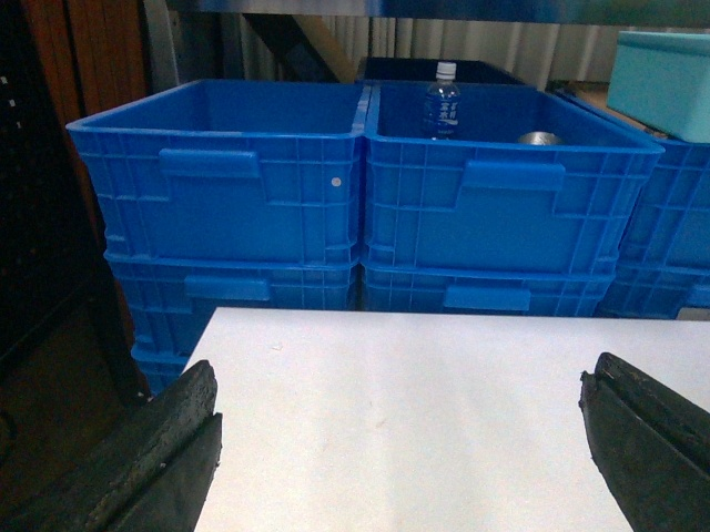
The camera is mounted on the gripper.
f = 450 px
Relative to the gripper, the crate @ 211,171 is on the left.
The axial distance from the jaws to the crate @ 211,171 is 388 millimeters.
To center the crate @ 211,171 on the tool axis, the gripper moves 167 millimeters left and 75 millimeters down.
